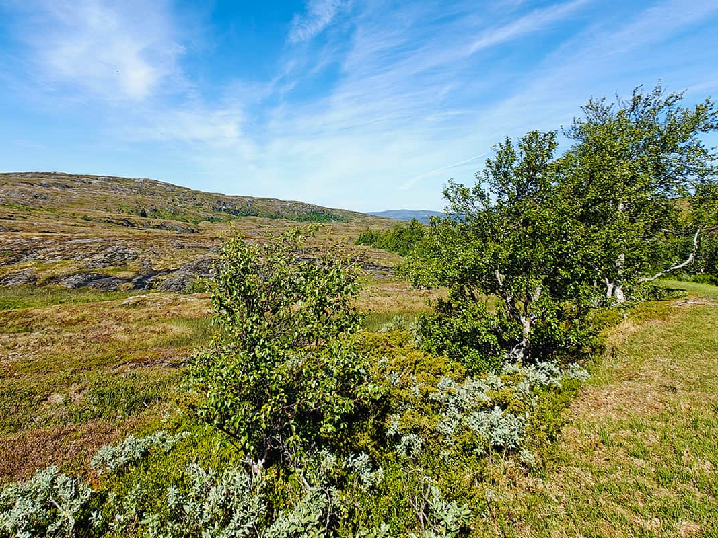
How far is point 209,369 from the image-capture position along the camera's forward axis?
33.4 ft

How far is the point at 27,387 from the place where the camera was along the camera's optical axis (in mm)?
19198

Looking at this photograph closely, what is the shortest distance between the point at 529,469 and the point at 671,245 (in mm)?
31676

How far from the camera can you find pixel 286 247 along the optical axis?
11.9m

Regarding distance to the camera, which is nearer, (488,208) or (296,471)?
(296,471)

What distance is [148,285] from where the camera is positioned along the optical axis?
66438 mm

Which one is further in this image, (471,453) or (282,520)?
(471,453)

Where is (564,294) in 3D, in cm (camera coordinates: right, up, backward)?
(1133, -148, -2094)

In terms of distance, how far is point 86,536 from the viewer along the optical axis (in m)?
9.00

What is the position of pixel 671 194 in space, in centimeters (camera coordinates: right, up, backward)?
(2617, 629, -3255)

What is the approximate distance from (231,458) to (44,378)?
1742 centimetres

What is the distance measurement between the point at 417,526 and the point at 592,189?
2003 centimetres

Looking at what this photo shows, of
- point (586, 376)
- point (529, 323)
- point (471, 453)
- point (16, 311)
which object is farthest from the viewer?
point (16, 311)

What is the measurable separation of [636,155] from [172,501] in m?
39.4

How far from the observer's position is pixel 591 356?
21.4m

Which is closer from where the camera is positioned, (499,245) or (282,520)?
(282,520)

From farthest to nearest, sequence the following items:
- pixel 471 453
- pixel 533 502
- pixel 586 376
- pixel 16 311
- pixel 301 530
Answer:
1. pixel 16 311
2. pixel 586 376
3. pixel 471 453
4. pixel 533 502
5. pixel 301 530

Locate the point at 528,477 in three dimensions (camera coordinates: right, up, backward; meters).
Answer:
(5.20, -6.59, -11.58)

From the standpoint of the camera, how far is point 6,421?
15.7 meters

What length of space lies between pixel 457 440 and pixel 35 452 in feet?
55.0

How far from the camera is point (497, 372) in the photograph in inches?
788

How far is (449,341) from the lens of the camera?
23205mm

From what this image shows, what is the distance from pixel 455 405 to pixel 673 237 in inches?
1339
